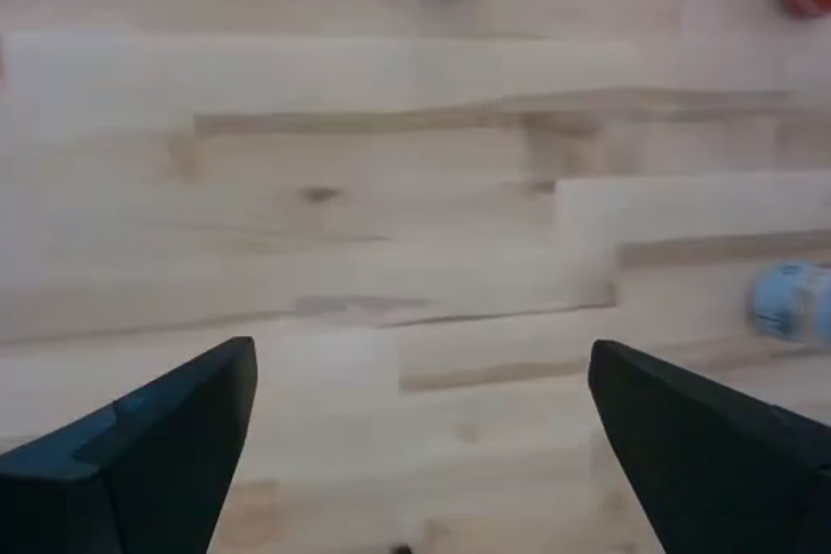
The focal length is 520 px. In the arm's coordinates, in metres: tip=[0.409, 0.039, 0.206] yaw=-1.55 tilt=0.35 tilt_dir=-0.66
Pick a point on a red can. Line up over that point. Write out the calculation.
Red can: at (809, 4)
Spot straight below the gripper: (317, 276)
Error right in the image ≈ 0.336 m
Error up in the image ≈ 0.180 m
Image right, in the arm's axes = (cos(yaw), sin(yaw)) = (cos(-1.55), sin(-1.55)) = (0.021, -1.000)
Image up, in the arm's axes = (-sin(yaw), cos(yaw)) = (1.000, 0.021)
Move = error right × image right + error up × image up = 0.336 × (0.021, -1.000) + 0.180 × (1.000, 0.021) = (0.187, -0.332) m
Goal = tip + move = (0.409, 0.039) + (0.187, -0.332) = (0.596, -0.293) m
Distance to move = √(0.187² + (-0.332)²) = 0.381 m
Already lined up (within 0.02 m)? 0.381 ≥ 0.02, so no
